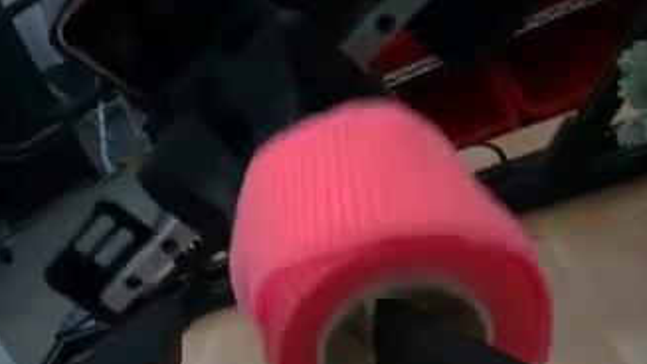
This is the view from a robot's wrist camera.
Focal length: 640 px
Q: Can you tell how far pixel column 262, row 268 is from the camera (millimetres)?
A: Roughly 107mm.
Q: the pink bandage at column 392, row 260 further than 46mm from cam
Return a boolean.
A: True
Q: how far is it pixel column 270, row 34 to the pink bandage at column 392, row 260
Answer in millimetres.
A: Roughly 106mm.
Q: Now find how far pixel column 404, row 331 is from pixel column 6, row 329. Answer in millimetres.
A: Roughly 3176mm.
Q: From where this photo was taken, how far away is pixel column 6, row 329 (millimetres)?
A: Roughly 2808mm.
